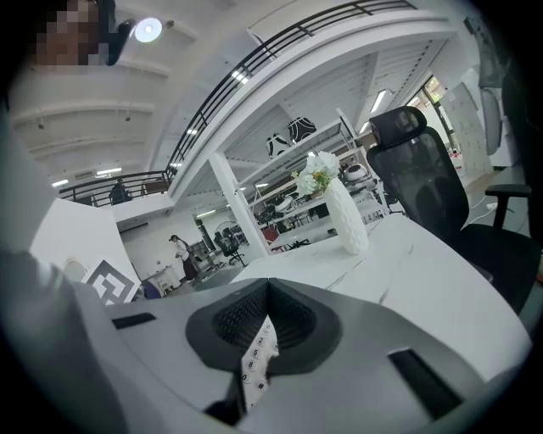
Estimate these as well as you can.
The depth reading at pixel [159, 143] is 3.54 meters.
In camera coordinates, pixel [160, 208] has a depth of 3.09 meters.
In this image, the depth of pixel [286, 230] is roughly 3.09 meters.
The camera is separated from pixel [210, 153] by 2.17 meters.
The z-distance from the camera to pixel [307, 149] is 1.94 meters.
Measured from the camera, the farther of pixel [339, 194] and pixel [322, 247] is pixel [322, 247].
